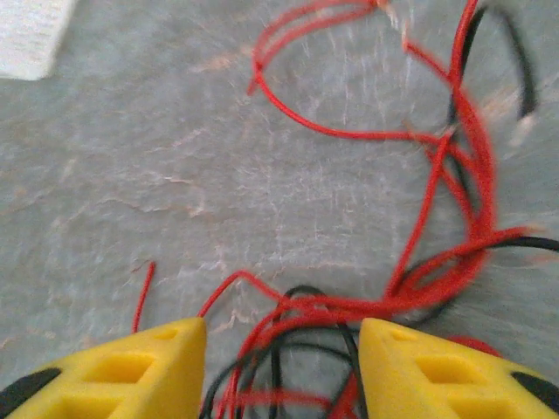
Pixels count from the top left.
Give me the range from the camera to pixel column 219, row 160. approx. 8.1 inches
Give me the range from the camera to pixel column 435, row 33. approx. 6.3 inches
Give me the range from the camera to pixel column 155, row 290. approx. 8.2 inches
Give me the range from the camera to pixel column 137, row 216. approx. 9.1 inches
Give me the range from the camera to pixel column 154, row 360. approx. 2.7 inches
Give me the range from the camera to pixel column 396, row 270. approx. 5.7 inches
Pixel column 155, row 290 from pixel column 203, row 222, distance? approx. 2.1 inches
